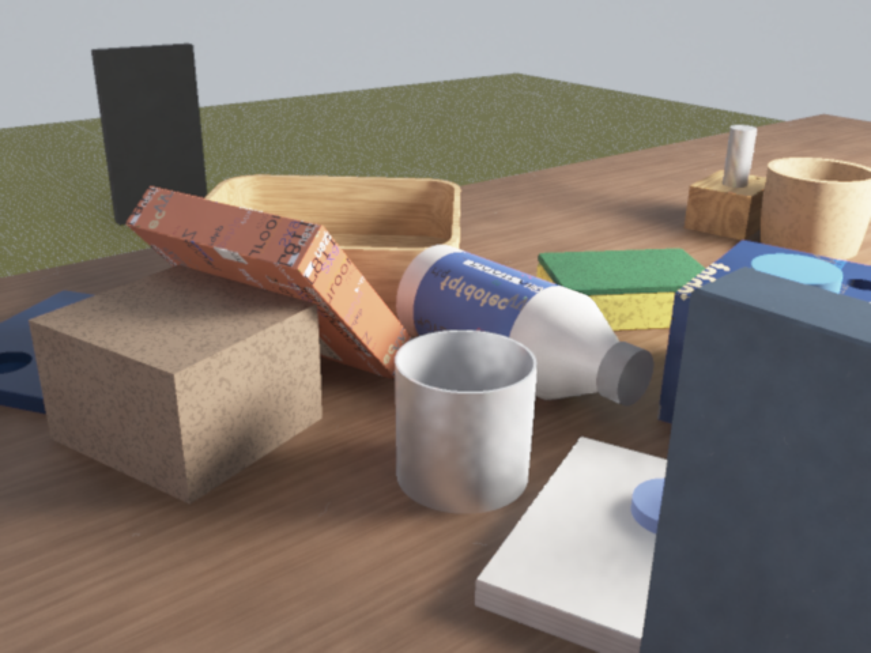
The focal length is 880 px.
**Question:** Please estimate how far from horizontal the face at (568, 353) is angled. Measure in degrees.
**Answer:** about 67 deg

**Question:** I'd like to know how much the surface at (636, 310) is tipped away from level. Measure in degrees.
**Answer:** about 90 deg

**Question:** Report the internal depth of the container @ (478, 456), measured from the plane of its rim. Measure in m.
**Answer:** about 0.054m

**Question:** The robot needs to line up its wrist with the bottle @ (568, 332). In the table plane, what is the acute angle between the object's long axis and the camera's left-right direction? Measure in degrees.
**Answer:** about 48 deg

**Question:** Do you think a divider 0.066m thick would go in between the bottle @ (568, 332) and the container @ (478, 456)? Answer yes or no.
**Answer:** no

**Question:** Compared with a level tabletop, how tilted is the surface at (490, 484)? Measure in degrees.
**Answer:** about 89 deg

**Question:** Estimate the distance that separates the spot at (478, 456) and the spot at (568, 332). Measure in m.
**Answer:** about 0.102m

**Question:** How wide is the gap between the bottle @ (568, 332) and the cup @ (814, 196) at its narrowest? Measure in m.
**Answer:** about 0.285m

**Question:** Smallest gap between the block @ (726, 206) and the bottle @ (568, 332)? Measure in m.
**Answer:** about 0.288m

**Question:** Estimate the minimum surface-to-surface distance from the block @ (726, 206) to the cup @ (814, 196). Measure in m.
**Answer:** about 0.004m

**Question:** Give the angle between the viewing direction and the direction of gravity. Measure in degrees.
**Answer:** about 66 deg

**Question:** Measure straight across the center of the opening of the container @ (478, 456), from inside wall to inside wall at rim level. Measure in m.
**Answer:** about 0.060m

